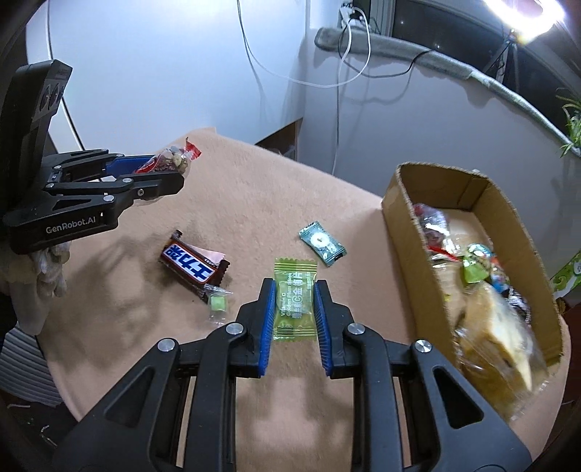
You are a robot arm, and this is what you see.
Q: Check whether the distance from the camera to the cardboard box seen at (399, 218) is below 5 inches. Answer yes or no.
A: No.
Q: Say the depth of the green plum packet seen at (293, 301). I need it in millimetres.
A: About 113 millimetres.
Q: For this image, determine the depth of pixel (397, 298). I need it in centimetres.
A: About 18.2 centimetres.
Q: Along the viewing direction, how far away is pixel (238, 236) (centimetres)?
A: About 22.5 centimetres.
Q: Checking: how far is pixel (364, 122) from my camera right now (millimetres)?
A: About 584 millimetres.
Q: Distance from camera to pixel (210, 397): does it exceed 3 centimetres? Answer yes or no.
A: Yes.
